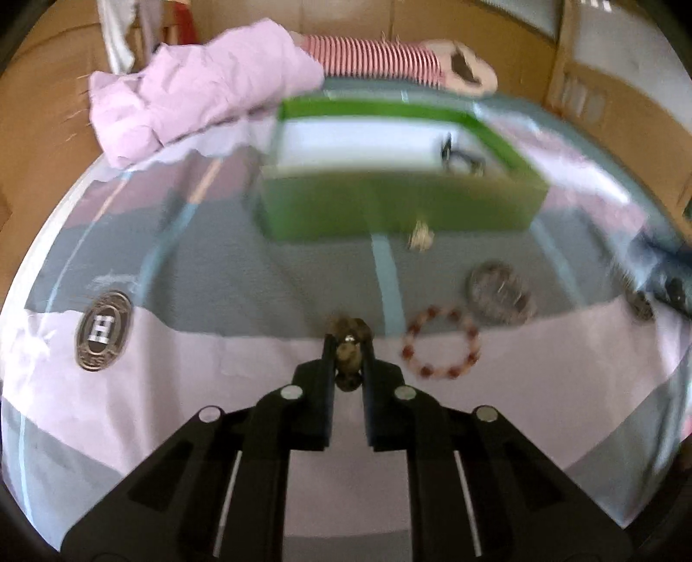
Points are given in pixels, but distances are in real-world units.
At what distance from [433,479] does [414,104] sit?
15.66 inches

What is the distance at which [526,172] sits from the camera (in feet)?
0.766

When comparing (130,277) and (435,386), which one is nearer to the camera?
(435,386)

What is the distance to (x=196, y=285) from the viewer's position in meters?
0.190

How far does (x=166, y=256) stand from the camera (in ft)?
0.650

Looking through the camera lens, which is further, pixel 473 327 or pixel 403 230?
pixel 403 230

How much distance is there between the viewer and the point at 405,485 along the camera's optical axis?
4.45 inches

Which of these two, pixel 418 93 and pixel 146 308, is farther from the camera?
pixel 418 93

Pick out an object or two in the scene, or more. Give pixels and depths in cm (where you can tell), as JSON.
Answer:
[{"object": "pink quilt", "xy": [203, 104], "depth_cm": 36.2}, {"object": "striped plush toy", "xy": [389, 61], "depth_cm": 71.3}, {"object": "brown bead bracelet", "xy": [348, 342]}, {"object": "small charm", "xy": [421, 237], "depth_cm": 22.3}, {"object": "pale bracelet", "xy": [500, 293]}, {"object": "green box", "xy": [389, 208], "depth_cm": 20.9}]

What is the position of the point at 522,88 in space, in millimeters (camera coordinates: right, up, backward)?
(999, 1055, -974)

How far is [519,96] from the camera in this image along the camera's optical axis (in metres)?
1.020

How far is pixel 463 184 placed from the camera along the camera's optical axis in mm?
194

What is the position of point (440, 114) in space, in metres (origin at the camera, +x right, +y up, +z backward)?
(0.138, 0.236, -0.323)

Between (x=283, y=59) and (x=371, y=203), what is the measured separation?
1.686ft

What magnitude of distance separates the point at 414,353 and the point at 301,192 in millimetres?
138

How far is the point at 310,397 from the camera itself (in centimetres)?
7.8

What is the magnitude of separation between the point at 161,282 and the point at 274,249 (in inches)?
4.00

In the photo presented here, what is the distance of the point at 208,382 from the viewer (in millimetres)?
145
